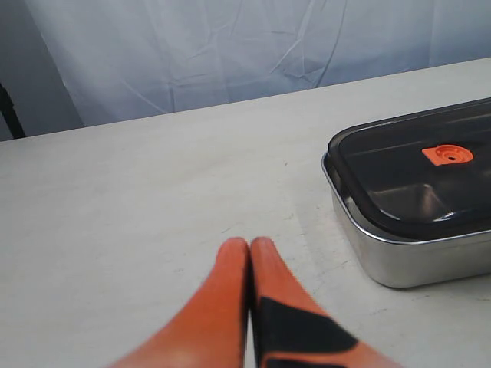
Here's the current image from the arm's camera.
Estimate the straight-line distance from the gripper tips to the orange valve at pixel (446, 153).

26.6 centimetres

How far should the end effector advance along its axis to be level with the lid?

18.6 centimetres

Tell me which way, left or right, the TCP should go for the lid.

right

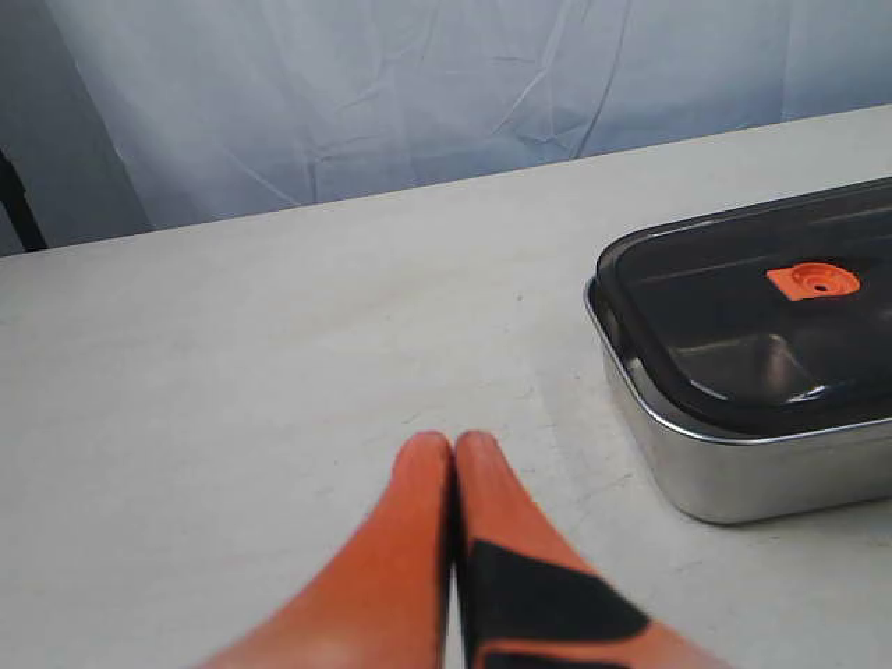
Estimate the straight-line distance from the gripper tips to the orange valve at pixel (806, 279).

26.5 centimetres

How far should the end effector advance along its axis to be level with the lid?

18.9 centimetres

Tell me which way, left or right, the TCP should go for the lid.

right

